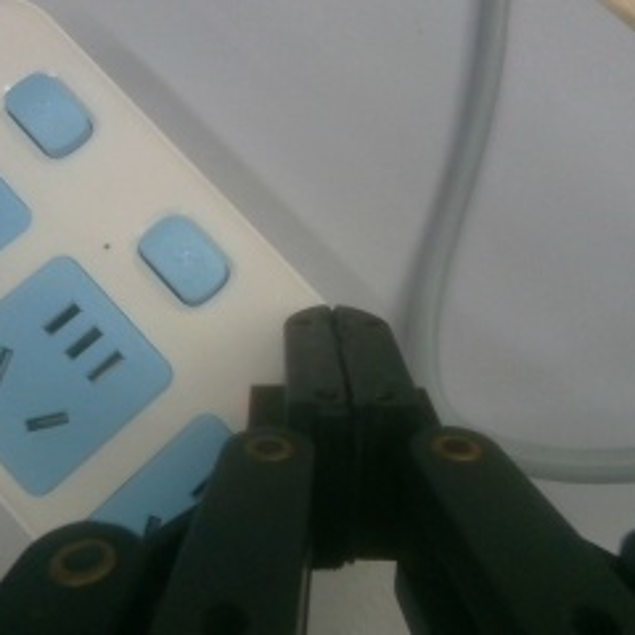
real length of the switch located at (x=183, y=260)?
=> About 0.7 inches, I think.
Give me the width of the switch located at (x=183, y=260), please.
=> 0.5 inches, roughly.
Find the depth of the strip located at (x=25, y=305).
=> Approximately 4.4 inches.
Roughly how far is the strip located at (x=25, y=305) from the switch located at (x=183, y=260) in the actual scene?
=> Best guess: 1.3 inches.
